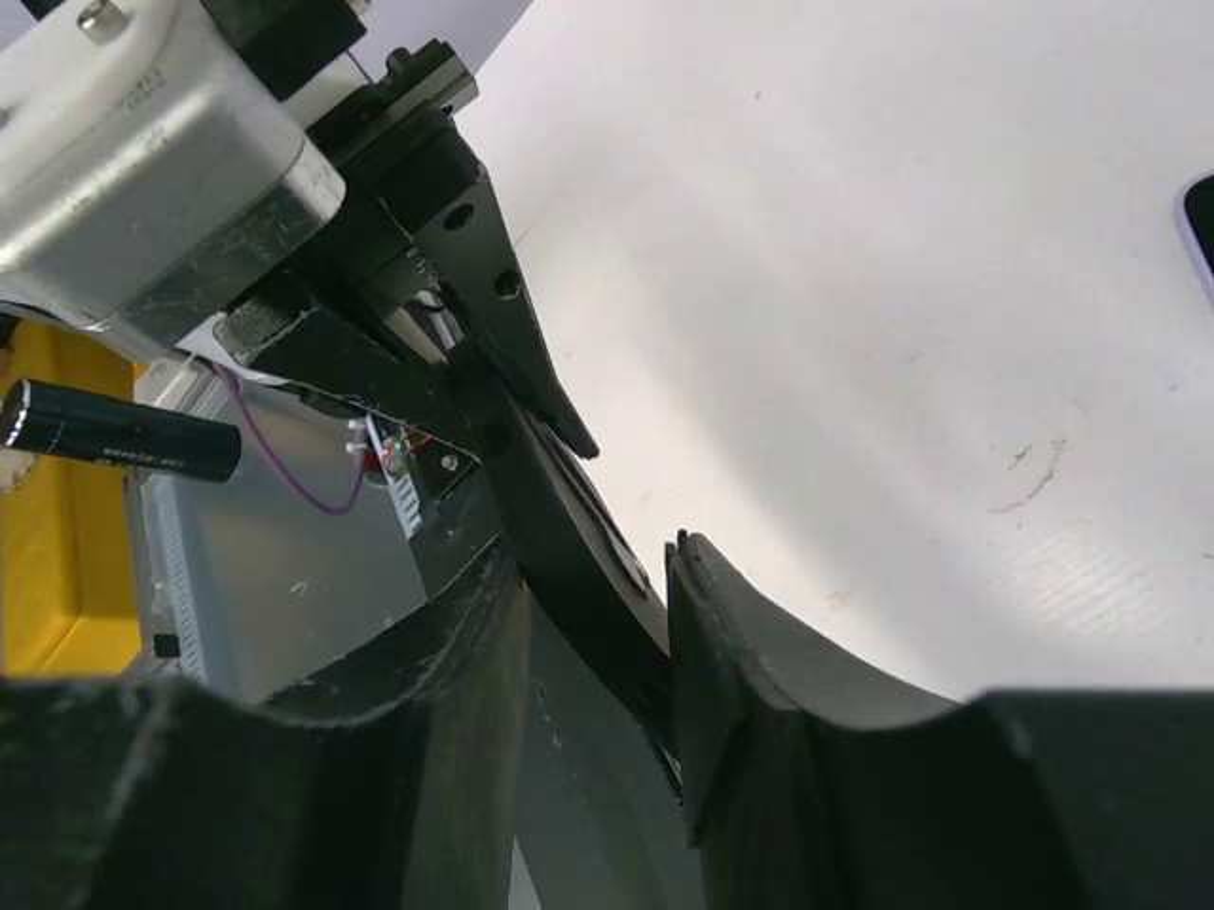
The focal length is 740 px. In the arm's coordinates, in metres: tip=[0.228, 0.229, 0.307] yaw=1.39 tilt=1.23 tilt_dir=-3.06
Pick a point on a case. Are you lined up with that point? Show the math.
Case: pixel (560, 529)
Where the gripper would land if it went straight down: (602, 548)
Error right in the picture ≈ 0.003 m
Error up in the picture ≈ 0.002 m
Picture right, in the arm's axes = (cos(yaw), sin(yaw)) = (cos(1.39), sin(1.39)) = (0.180, 0.984)
Picture up, in the arm's axes = (-sin(yaw), cos(yaw)) = (-0.984, 0.180)
Move = error right × picture right + error up × picture up = 0.003 × (0.180, 0.984) + 0.002 × (-0.984, 0.180) = (-0.001, 0.003) m
Target = tip + move = (0.228, 0.229) + (-0.001, 0.003) = (0.227, 0.232) m
Length of the move = √((-0.001)² + 0.003²) = 0.003 m
Lined up (within 0.02 m)? 0.003 < 0.02, so yes
